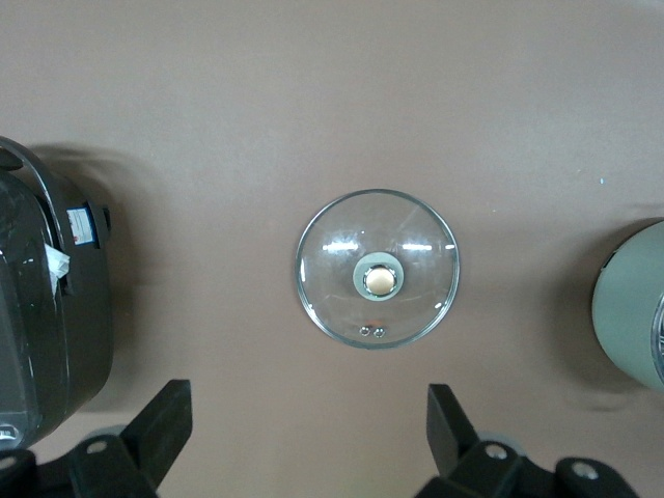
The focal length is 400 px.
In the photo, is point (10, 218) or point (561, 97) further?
point (561, 97)

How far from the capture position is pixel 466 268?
0.59 metres

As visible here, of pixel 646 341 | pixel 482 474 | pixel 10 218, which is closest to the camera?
pixel 482 474

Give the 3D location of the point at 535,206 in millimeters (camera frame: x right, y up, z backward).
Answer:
(290, 67, -578)

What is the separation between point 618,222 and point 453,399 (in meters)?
0.58

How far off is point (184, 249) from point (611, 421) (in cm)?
70.5

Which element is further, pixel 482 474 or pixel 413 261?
pixel 413 261

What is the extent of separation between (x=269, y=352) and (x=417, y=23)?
51.8cm

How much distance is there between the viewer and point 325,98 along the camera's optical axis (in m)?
0.56

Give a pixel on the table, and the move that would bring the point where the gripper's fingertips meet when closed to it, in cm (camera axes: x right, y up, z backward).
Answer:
(208, 291), offset (-18.2, 0.6, -44.2)

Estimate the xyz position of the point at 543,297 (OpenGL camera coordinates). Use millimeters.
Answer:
(310, -65, -596)

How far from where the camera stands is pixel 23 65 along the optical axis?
0.56 m

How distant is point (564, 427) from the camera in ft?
2.03

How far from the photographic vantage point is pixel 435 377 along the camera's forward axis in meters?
0.62

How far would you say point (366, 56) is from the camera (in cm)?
55.2

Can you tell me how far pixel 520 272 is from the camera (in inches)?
23.30

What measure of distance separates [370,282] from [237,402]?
29.6cm

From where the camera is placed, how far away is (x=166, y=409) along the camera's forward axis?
0.13 metres
